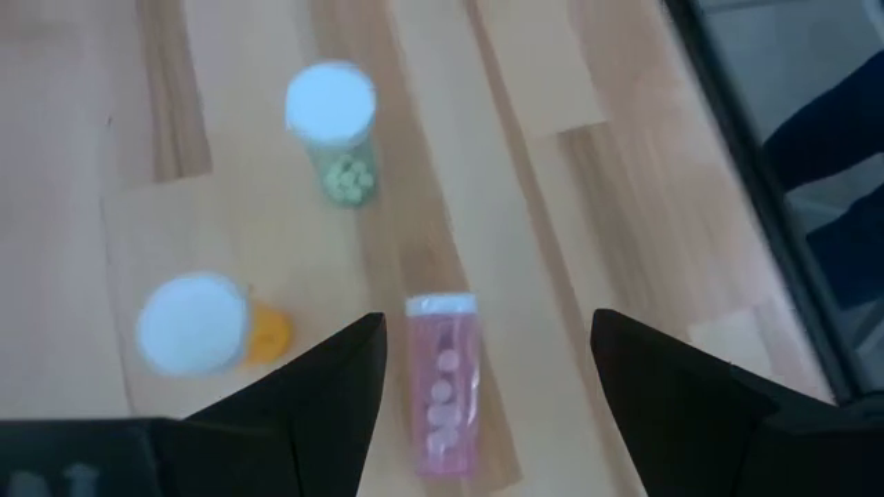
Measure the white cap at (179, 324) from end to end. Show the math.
Physical size ≈ 2.7 cm
Endpoints: (137, 324), (249, 324)
Size in the image = 249 − 137 = 112 px
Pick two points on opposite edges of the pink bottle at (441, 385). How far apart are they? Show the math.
Physical size ≈ 2.6 cm
Endpoints: (412, 385), (477, 385)
Size in the image = 477 − 412 = 65 px
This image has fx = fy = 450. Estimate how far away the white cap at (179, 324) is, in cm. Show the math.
Depth = focal length × physical size ÷ size in the image = 450 × 2.7 ÷ 112 = 10.8 cm
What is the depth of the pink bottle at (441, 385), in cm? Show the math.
Depth = focal length × physical size ÷ size in the image = 450 × 2.6 ÷ 65 = 18.0 cm
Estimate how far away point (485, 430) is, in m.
0.174
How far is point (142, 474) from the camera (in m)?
0.037
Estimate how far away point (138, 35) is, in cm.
19.6
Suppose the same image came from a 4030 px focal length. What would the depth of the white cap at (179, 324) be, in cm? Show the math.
Depth = focal length × physical size ÷ size in the image = 4030 × 2.7 ÷ 112 = 97.2 cm
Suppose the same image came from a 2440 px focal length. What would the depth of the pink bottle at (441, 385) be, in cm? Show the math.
Depth = focal length × physical size ÷ size in the image = 2440 × 2.6 ÷ 65 = 97.6 cm
